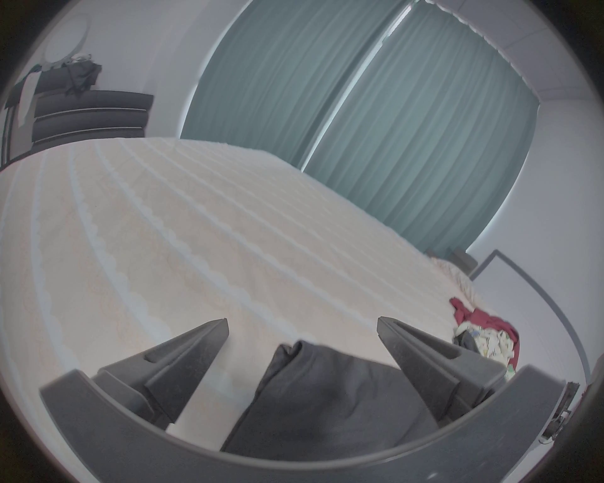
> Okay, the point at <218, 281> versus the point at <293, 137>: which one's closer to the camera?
The point at <218, 281>
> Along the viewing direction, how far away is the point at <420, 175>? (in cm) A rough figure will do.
111 cm
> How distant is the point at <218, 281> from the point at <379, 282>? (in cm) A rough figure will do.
31 cm
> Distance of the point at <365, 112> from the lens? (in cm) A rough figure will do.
103 cm
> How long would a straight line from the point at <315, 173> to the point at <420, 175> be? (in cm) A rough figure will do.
89 cm
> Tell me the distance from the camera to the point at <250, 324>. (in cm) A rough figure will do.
14 cm
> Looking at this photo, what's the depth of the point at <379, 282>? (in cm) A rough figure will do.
33 cm
